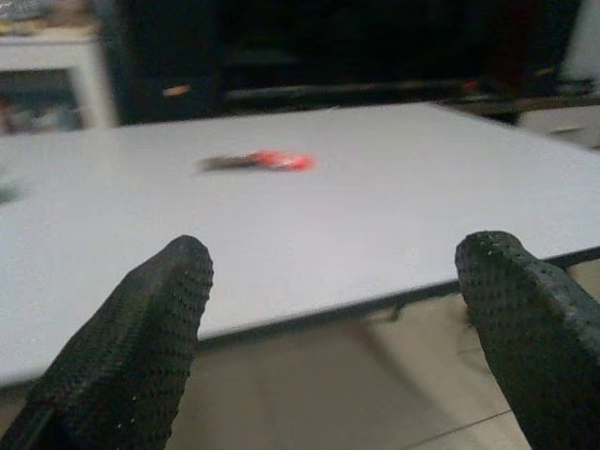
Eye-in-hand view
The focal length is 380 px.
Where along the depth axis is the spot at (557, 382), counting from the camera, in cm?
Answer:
6.5cm.
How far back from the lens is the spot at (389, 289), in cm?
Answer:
32.6cm.
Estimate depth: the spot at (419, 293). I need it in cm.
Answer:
32.9cm.
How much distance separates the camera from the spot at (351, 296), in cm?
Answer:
31.7cm.
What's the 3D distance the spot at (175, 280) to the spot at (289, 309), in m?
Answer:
0.232m.
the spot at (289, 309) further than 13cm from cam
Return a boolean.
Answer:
True
